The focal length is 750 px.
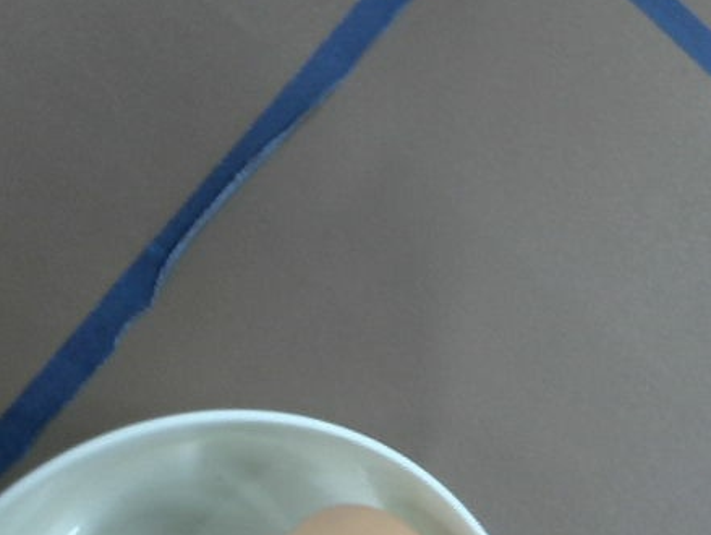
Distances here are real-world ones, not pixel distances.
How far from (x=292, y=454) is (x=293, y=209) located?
59 millimetres

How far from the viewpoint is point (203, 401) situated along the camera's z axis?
0.178 m

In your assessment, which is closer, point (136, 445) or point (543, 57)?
point (136, 445)

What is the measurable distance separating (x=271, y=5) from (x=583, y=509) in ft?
0.498

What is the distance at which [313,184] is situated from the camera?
0.188 meters

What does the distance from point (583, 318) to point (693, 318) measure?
3.2 cm

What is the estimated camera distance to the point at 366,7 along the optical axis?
19.4 centimetres

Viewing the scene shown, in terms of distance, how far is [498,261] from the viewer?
198 millimetres

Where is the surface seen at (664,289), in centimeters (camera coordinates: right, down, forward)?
(8.3, 0.6, 20.7)

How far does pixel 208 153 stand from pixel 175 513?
0.282 feet

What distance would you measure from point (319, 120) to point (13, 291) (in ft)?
0.276

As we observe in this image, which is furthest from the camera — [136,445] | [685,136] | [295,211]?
[685,136]

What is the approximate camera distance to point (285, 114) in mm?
188

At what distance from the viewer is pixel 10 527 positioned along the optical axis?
15.7cm

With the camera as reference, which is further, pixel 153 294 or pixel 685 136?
pixel 685 136

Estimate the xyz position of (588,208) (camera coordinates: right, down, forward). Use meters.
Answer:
(0.061, -0.016, 0.204)

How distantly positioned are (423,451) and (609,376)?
54 mm

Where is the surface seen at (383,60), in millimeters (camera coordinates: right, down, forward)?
(7, -52, 194)

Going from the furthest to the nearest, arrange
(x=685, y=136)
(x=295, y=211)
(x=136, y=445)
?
1. (x=685, y=136)
2. (x=295, y=211)
3. (x=136, y=445)

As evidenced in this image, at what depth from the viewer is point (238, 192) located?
18.4 centimetres

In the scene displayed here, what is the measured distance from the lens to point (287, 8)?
190 millimetres

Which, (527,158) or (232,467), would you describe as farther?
(527,158)

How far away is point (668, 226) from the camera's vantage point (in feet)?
0.685
